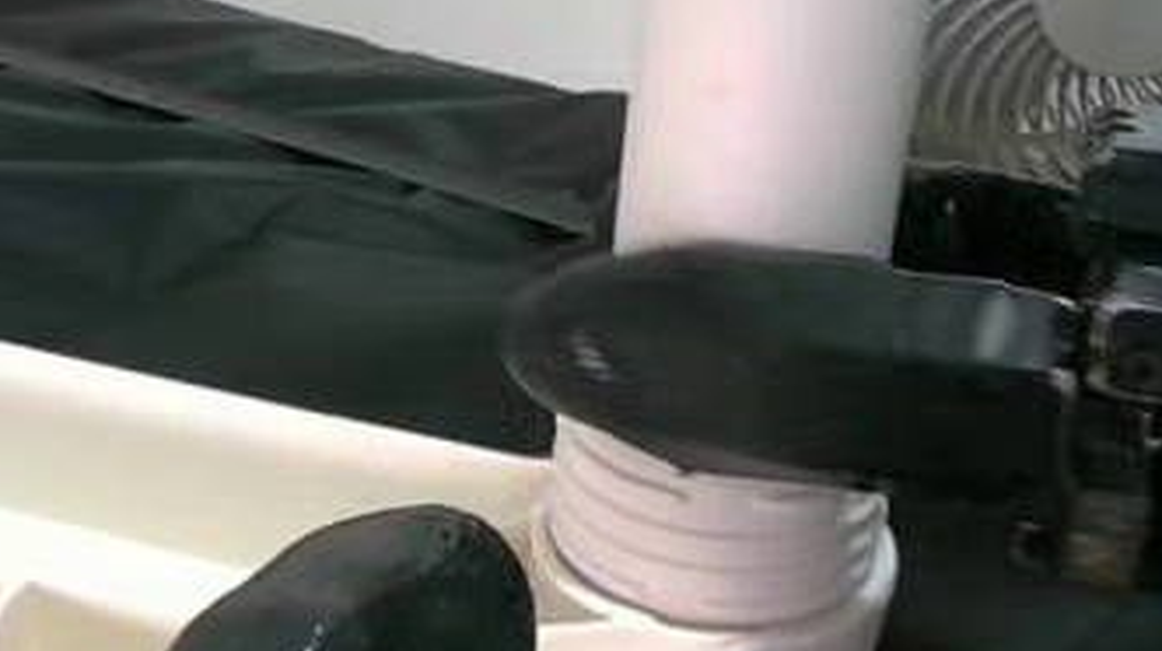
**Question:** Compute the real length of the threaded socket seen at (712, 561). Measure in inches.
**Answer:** 1.8 in.

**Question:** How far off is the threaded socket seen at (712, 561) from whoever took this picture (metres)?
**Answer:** 0.197 m.

